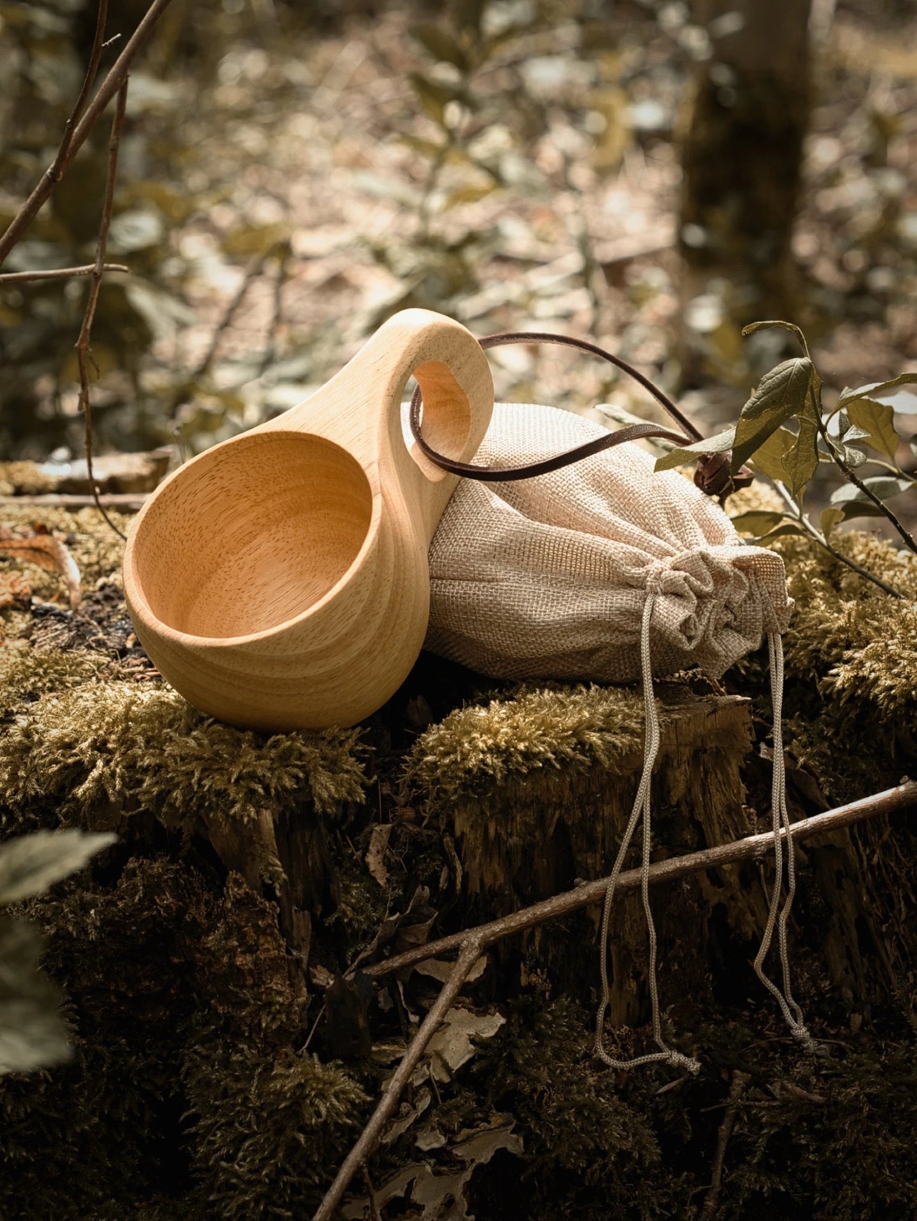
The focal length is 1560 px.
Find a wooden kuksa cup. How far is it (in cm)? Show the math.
Location: (311, 540)
Endpoints: (191, 701), (462, 327)
Size in pixels = √((462 − 191)² + (701 − 327)²) = 462 px
Physical size ≈ 12.7 cm
Distance = focal length × physical size ÷ size in pixels = 1560 × 12.7 ÷ 462 = 42.9 cm
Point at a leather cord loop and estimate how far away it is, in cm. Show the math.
Location: (706, 465)
Endpoints: (410, 407), (750, 473)
Size in pixels = √((750 − 410)² + (473 − 407)²) = 346 px
Physical size ≈ 10.4 cm
Distance = focal length × physical size ÷ size in pixels = 1560 × 10.4 ÷ 346 = 46.9 cm
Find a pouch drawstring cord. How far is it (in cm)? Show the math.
Location: (613, 880)
Endpoints: (635, 1067), (650, 587)
Size in pixels = √((650 − 635)² + (1067 − 587)²) = 480 px
Physical size ≈ 13.0 cm
Distance = focal length × physical size ÷ size in pixels = 1560 × 13.0 ÷ 480 = 42.2 cm
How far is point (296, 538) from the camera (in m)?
0.456
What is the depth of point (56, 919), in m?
0.416
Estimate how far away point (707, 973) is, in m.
0.458
